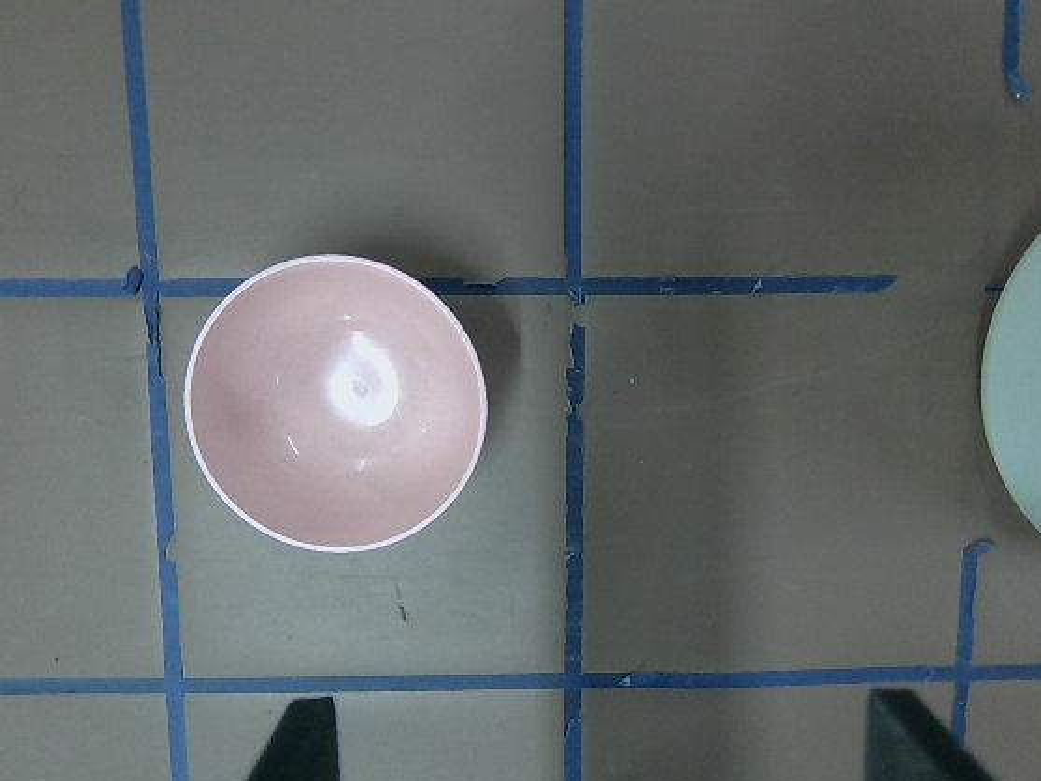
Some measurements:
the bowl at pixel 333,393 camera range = 49.1 centimetres
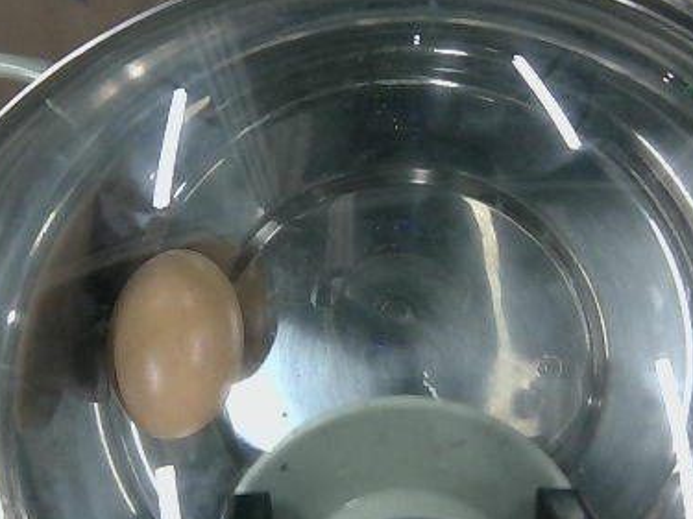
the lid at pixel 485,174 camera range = 27.6 centimetres
